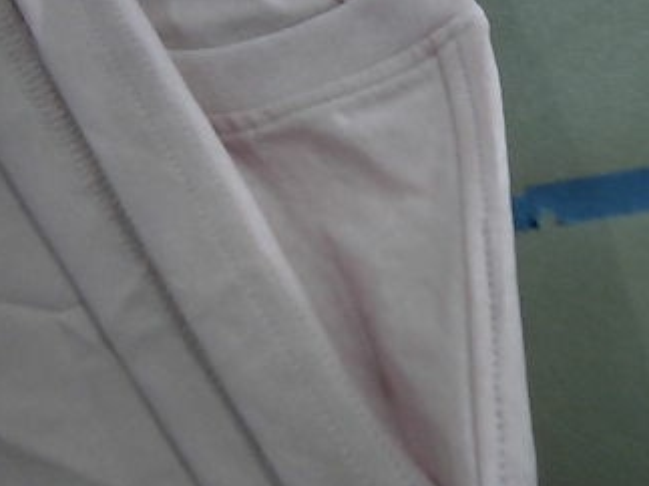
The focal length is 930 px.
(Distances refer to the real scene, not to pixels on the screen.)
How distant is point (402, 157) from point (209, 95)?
0.151 ft

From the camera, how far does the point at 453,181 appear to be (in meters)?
0.193

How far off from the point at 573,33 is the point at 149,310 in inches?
4.46

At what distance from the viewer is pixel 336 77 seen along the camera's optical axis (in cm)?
20.4

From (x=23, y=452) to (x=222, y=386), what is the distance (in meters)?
0.042

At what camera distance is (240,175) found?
0.205 meters

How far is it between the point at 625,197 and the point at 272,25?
88mm

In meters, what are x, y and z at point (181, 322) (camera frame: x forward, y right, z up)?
(0.198, -0.029, -0.016)

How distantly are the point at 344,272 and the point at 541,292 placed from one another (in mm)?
42

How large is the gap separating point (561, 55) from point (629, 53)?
1.6 cm

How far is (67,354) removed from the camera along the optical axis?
20.1 centimetres

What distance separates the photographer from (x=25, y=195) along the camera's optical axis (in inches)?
8.18

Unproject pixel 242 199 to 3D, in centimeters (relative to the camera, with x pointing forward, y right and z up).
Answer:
(20.0, -1.7, 0.9)

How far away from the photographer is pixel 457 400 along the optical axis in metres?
0.179

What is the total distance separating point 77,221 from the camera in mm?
205

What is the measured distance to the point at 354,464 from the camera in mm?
182

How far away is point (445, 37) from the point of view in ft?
0.656

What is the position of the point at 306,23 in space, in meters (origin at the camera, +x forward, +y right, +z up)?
(0.208, -0.004, 0.050)
